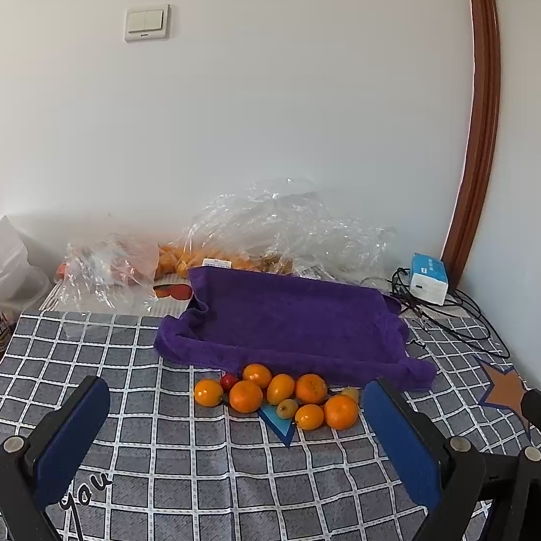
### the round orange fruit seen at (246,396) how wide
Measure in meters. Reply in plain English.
The round orange fruit seen at (246,396) is roughly 0.040 m across.

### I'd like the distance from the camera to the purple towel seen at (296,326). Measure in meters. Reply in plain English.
Measured from the camera, the purple towel seen at (296,326) is 0.481 m away.

